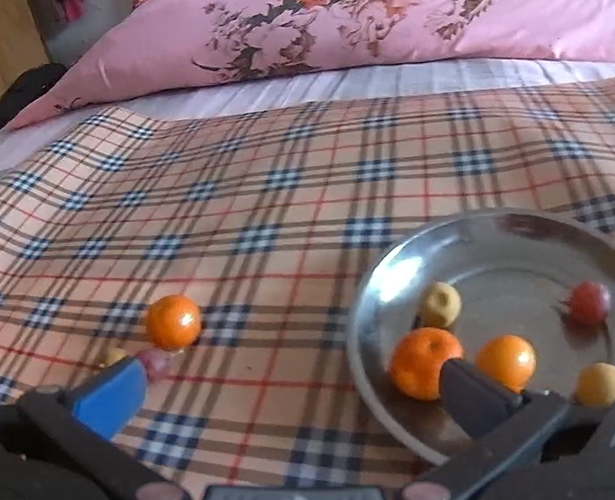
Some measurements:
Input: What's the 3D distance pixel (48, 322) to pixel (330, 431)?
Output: 0.292 m
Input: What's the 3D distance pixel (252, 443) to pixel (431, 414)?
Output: 0.105 m
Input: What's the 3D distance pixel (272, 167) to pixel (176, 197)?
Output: 0.119 m
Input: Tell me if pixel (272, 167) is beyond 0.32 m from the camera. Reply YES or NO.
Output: YES
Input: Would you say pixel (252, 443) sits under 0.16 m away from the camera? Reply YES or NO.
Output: NO
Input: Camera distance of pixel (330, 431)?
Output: 0.244 m
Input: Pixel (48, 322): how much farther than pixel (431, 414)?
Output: 0.138 m
